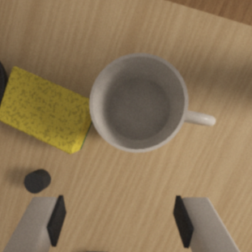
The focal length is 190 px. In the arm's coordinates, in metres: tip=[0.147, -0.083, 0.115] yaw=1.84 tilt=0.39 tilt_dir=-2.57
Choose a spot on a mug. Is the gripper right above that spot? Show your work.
Mug: pixel (141, 103)
Spot straight below the gripper: (133, 151)
Error right in the image ≈ 0.011 m
Error up in the image ≈ 0.065 m
Image right, in the arm's axes = (cos(yaw), sin(yaw)) = (cos(1.84), sin(1.84)) = (-0.266, 0.964)
Image up, in the arm's axes = (-sin(yaw), cos(yaw)) = (-0.964, -0.266)
Move = error right × image right + error up × image up = 0.011 × (-0.266, 0.964) + 0.065 × (-0.964, -0.266) = (-0.066, -0.007) m
Goal = tip + move = (0.147, -0.083) + (-0.066, -0.007) = (0.081, -0.090) m
Distance to move = √((-0.066)² + (-0.007)²) = 0.066 m
Lined up (within 0.02 m)? 0.066 ≥ 0.02, so no
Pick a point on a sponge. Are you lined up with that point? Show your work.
Sponge: pixel (45, 111)
Spot straight below the gripper: (133, 151)
Error right in the image ≈ -0.108 m
Error up in the image ≈ 0.056 m
Image right, in the arm's axes = (cos(yaw), sin(yaw)) = (cos(1.84), sin(1.84)) = (-0.266, 0.964)
Image up, in the arm's axes = (-sin(yaw), cos(yaw)) = (-0.964, -0.266)
Move = error right × image right + error up × image up = -0.108 × (-0.266, 0.964) + 0.056 × (-0.964, -0.266) = (-0.025, -0.119) m
Goal = tip + move = (0.147, -0.083) + (-0.025, -0.119) = (0.122, -0.202) m
Distance to move = √((-0.025)² + (-0.119)²) = 0.122 m
Lined up (within 0.02 m)? 0.122 ≥ 0.02, so no
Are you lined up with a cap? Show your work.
Cap: pixel (37, 181)
Spot straight below the gripper: (133, 151)
Error right in the image ≈ -0.135 m
Error up in the image ≈ -0.042 m
Image right, in the arm's axes = (cos(yaw), sin(yaw)) = (cos(1.84), sin(1.84)) = (-0.266, 0.964)
Image up, in the arm's axes = (-sin(yaw), cos(yaw)) = (-0.964, -0.266)
Move = error right × image right + error up × image up = -0.135 × (-0.266, 0.964) + (-0.042) × (-0.964, -0.266) = (0.076, -0.119) m
Goal = tip + move = (0.147, -0.083) + (0.076, -0.119) = (0.223, -0.202) m
Distance to move = √(0.076² + (-0.119)²) = 0.141 m
Lined up (within 0.02 m)? 0.141 ≥ 0.02, so no
